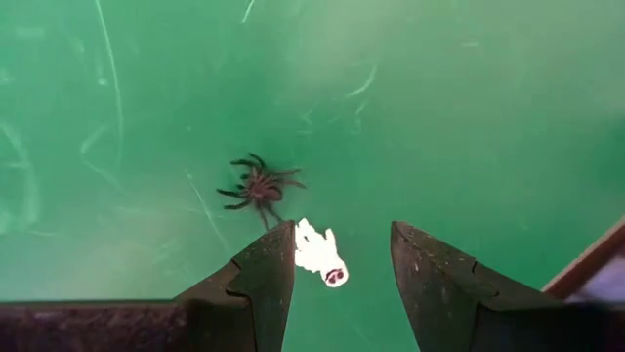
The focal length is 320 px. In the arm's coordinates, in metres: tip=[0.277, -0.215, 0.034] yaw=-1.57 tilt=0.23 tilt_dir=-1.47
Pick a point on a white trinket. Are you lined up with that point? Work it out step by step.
White trinket: at (319, 251)
Where the gripper would land: (319, 196)
Error right in the image ≈ -0.002 m
Error up in the image ≈ -0.025 m
Image right, in the arm's axes = (cos(yaw), sin(yaw)) = (cos(-1.57), sin(-1.57)) = (0.001, -1.000)
Image up, in the arm's axes = (-sin(yaw), cos(yaw)) = (1.000, 0.001)
Move = error right × image right + error up × image up = -0.002 × (0.001, -1.000) + (-0.025) × (1.000, 0.001) = (-0.025, 0.002) m
Target = tip + move = (0.277, -0.215) + (-0.025, 0.002) = (0.252, -0.213) m
Length of the move = √((-0.025)² + 0.002²) = 0.025 m
Lined up (within 0.02 m)? 0.025 ≥ 0.02, so no
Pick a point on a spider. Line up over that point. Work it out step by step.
Spider: at (260, 188)
Where the gripper would land: (319, 196)
Error right in the image ≈ -0.026 m
Error up in the image ≈ 0.006 m
Image right, in the arm's axes = (cos(yaw), sin(yaw)) = (cos(-1.57), sin(-1.57)) = (0.001, -1.000)
Image up, in the arm's axes = (-sin(yaw), cos(yaw)) = (1.000, 0.001)
Move = error right × image right + error up × image up = -0.026 × (0.001, -1.000) + 0.006 × (1.000, 0.001) = (0.006, 0.026) m
Target = tip + move = (0.277, -0.215) + (0.006, 0.026) = (0.283, -0.189) m
Length of the move = √(0.006² + 0.026²) = 0.027 m
Lined up before the move (within 0.02 m)? 0.027 ≥ 0.02, so no
